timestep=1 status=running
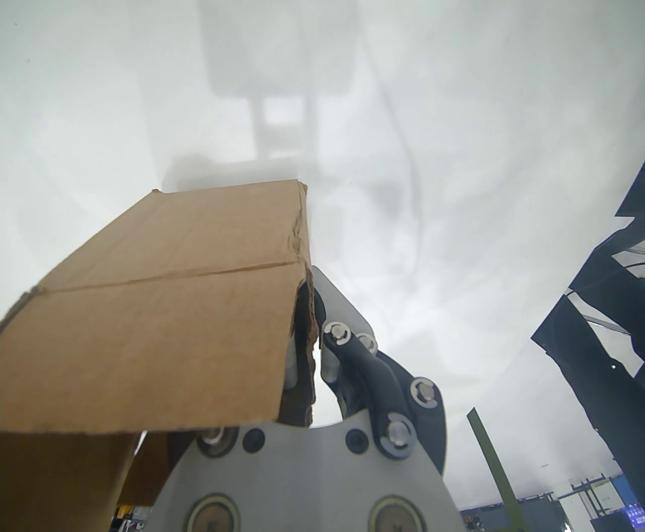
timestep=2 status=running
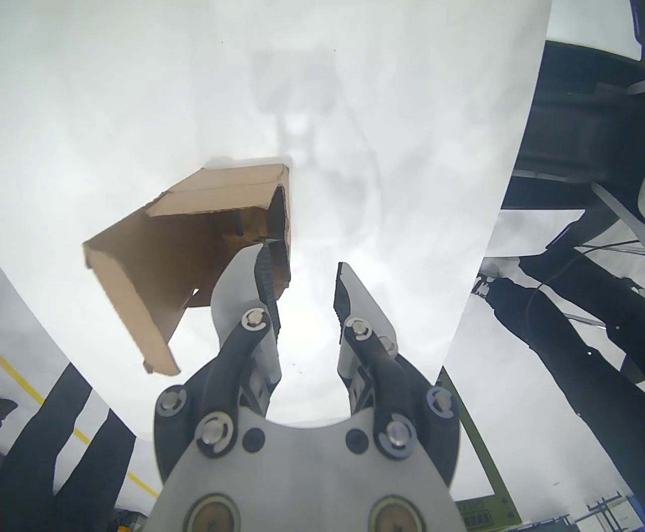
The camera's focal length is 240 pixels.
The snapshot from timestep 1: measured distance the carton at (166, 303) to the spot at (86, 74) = 12.5 cm
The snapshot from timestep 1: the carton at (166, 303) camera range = 6.3 cm
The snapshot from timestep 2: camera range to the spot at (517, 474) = 243.5 cm
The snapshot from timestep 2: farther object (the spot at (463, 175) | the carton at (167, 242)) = the spot at (463, 175)
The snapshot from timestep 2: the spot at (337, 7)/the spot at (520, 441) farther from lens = the spot at (520, 441)
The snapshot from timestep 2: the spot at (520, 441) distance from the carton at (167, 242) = 316.0 cm
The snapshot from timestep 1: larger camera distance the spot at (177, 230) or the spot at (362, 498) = the spot at (177, 230)
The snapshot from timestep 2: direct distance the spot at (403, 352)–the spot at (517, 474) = 370.4 cm
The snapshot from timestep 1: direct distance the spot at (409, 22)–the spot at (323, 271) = 13.9 cm
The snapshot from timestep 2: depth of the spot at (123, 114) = 19.5 cm
